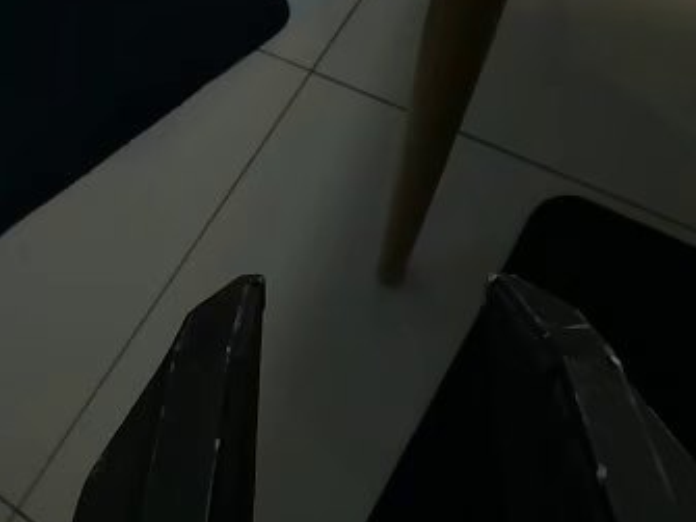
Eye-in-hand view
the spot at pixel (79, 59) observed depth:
93.7 centimeters
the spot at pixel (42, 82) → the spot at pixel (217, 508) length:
95.4 centimeters
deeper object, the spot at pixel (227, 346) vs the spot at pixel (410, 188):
the spot at pixel (410, 188)
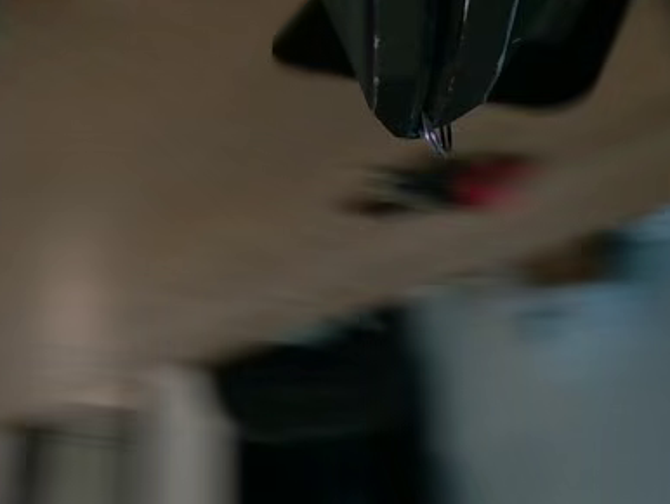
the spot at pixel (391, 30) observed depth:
7.9 centimeters
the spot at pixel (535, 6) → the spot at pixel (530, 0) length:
0.1 centimeters
